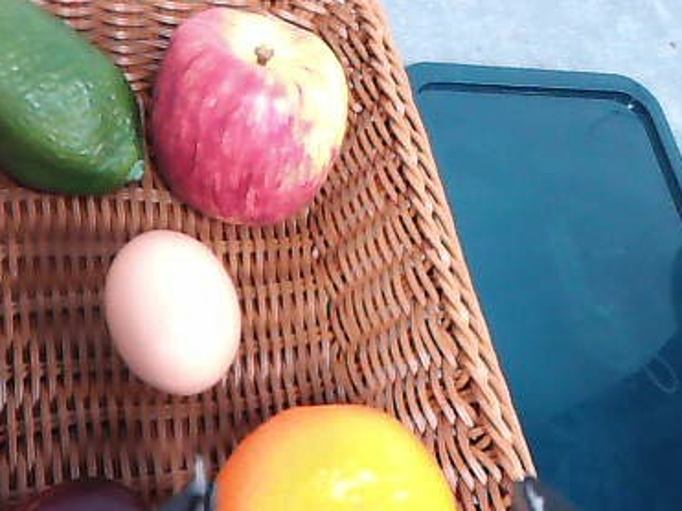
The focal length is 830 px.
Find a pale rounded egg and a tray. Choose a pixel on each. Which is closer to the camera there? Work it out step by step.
Pale rounded egg: at (171, 300), depth ≈ 26.8 cm
Tray: at (657, 420), depth ≈ 37.6 cm
Comparison: 26.8 < 37.6
Closer: pale rounded egg
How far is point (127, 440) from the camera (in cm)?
28.4
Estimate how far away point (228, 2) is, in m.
0.338
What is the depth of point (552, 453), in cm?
35.0
